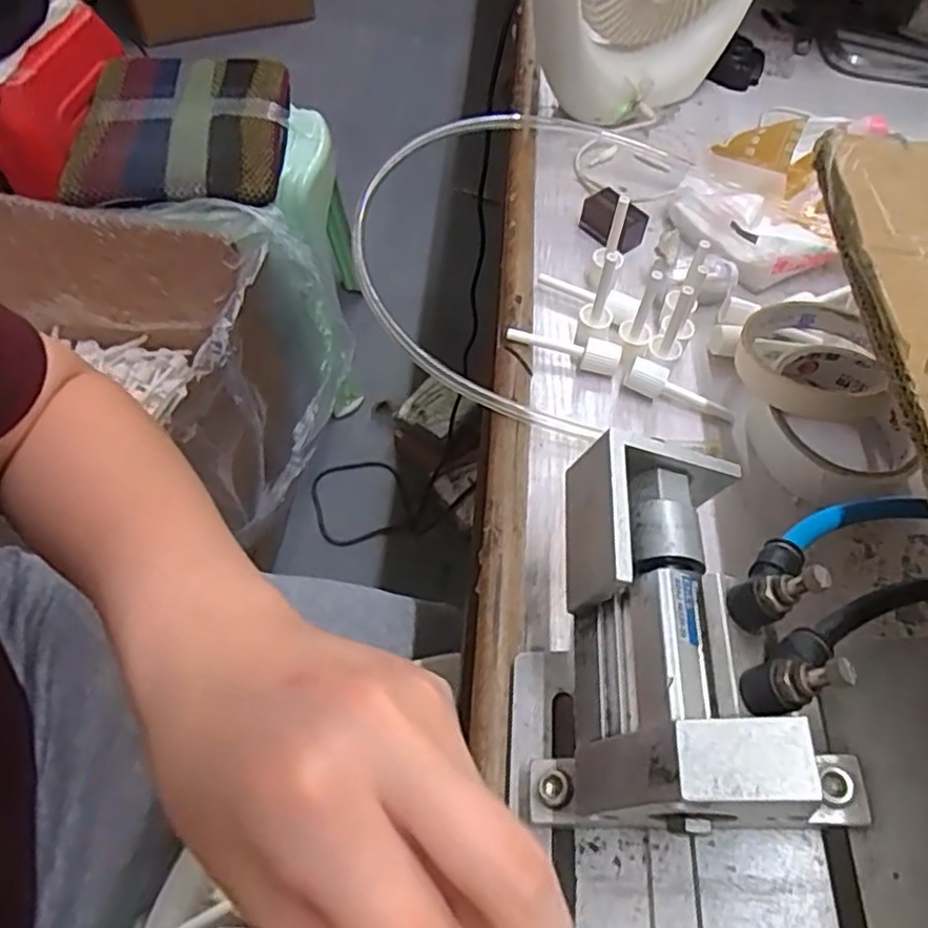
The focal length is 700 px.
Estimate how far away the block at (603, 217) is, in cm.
46.3
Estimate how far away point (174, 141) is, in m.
0.886
